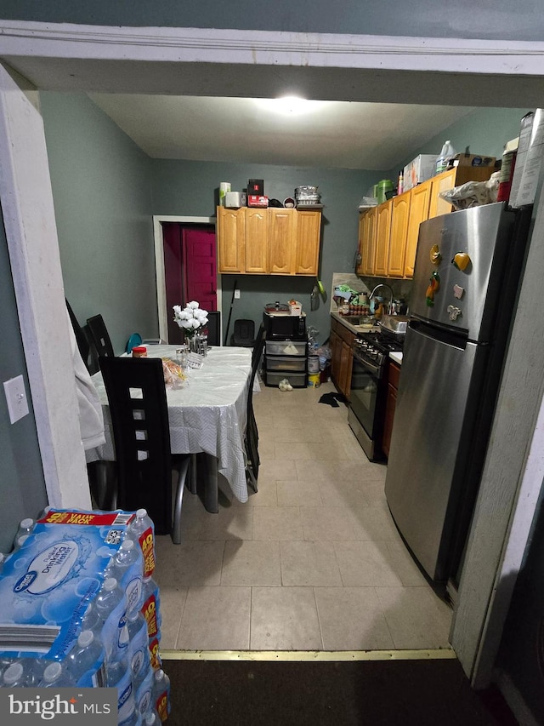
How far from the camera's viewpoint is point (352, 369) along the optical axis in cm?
327

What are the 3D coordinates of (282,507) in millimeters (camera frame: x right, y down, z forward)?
(67, 915, 2121)

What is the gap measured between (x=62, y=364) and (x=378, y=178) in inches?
168

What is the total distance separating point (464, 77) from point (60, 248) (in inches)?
86.5

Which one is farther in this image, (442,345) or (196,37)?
(442,345)

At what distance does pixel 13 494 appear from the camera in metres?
0.89

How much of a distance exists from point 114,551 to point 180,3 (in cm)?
128

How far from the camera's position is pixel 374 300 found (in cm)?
388

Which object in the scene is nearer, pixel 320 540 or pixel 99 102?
pixel 320 540

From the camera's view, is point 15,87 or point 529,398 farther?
point 529,398

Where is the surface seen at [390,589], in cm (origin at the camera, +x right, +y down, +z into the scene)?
(56, 108, 160)

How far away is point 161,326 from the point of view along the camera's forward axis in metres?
4.32

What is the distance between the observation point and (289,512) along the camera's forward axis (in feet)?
6.82

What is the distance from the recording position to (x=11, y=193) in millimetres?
832

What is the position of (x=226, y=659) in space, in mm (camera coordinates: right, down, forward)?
(-174, 1131, 1281)

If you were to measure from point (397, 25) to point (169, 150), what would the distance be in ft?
11.5

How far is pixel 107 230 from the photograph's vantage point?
9.19 ft

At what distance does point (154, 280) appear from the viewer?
4086mm

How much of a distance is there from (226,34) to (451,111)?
255cm

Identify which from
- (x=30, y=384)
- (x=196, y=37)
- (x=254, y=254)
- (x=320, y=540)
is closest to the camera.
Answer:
(x=196, y=37)

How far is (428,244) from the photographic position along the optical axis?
5.41ft

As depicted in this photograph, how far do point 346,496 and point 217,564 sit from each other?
951 millimetres

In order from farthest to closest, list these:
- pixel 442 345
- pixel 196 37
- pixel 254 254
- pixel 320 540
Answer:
pixel 254 254 → pixel 320 540 → pixel 442 345 → pixel 196 37
